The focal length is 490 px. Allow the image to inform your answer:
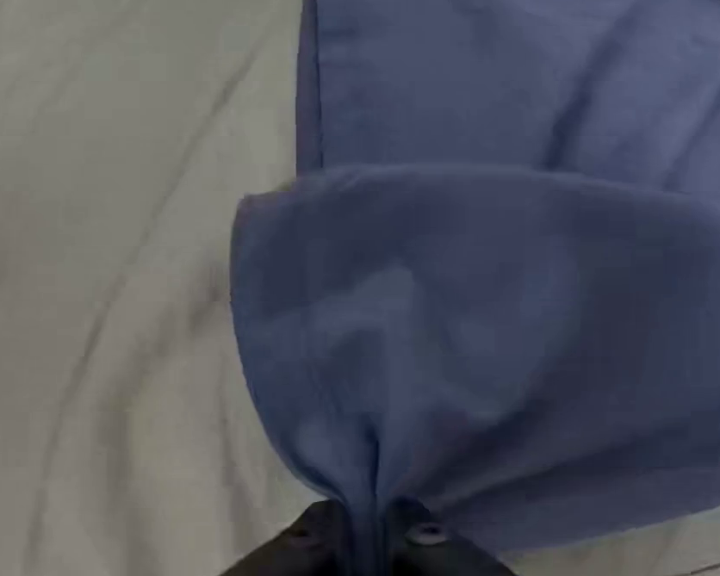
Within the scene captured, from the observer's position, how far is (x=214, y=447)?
13.1 centimetres

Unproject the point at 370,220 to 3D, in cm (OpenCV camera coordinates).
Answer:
(0.3, -2.1, 15.2)

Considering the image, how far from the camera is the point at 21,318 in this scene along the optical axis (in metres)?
0.14

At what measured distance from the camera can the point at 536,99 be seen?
0.20m

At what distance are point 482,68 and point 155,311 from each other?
169 millimetres

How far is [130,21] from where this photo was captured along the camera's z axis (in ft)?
0.70

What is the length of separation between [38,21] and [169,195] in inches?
7.31

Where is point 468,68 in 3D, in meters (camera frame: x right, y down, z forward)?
(0.048, -0.098, 0.201)

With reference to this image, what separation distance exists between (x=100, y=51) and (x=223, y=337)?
0.17 metres

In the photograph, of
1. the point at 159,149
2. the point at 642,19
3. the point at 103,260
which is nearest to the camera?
the point at 103,260

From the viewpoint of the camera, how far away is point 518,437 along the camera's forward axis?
0.13m

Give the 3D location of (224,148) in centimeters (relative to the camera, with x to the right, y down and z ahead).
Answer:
(-5.0, -5.2, 17.2)

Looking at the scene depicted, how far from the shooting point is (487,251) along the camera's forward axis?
14.8 centimetres

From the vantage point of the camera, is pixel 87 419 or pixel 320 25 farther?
pixel 320 25

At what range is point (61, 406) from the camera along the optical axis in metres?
0.13

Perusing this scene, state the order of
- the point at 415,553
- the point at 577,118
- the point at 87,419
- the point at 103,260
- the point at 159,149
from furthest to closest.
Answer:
the point at 577,118, the point at 159,149, the point at 103,260, the point at 87,419, the point at 415,553

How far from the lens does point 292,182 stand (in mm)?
164

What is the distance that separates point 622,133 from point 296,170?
0.14 metres

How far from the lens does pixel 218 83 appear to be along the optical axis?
0.19 metres

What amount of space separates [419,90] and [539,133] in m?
0.05

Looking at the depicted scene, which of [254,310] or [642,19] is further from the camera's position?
[642,19]

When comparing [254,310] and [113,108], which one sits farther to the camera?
[113,108]

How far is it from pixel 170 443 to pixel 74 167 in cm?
11.5
